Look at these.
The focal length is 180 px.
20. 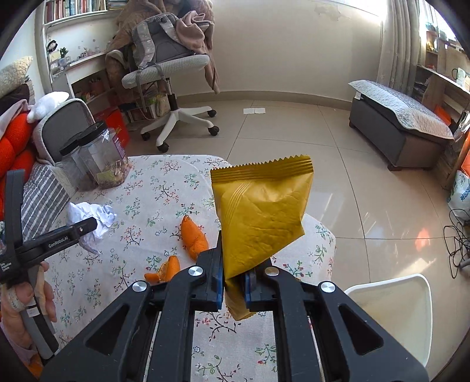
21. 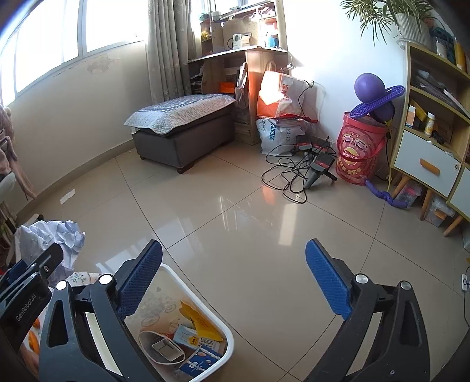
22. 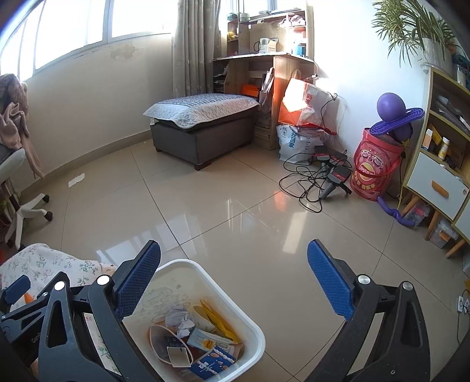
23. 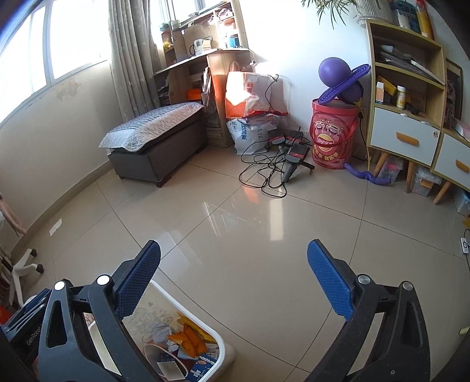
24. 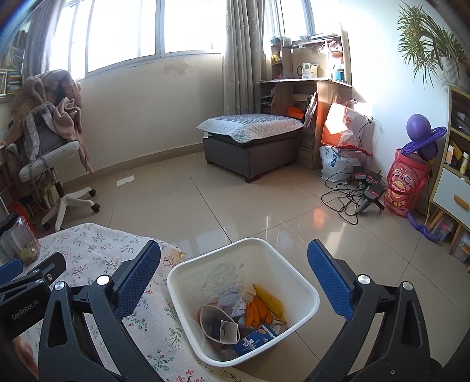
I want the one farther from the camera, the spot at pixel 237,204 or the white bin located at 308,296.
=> The spot at pixel 237,204
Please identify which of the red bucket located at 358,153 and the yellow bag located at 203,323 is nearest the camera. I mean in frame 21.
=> The yellow bag
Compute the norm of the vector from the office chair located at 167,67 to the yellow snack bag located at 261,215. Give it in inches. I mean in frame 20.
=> Around 35.5 in
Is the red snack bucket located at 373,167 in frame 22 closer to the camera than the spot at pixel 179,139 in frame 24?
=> Yes
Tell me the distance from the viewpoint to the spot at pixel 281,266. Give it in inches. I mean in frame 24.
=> Around 13.0 in
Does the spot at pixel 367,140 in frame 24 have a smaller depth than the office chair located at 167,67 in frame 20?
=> No
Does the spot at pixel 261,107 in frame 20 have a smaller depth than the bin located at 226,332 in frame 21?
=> No
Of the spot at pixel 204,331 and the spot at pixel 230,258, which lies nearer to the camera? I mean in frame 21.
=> The spot at pixel 204,331
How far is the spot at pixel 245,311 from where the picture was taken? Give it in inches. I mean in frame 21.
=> Around 17.4 in
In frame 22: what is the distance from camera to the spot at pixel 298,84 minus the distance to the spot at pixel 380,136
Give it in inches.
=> Around 11.2 in
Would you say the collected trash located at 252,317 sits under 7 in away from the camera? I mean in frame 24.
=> No
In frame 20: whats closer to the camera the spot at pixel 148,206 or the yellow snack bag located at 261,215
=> The yellow snack bag located at 261,215
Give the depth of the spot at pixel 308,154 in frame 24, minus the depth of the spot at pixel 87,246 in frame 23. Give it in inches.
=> 24.2 in
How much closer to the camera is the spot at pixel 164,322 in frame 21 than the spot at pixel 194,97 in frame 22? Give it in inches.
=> 30.2 in
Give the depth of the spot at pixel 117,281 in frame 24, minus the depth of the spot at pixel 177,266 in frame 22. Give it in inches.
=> -8.9 in
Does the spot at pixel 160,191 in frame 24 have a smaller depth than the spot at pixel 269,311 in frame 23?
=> No
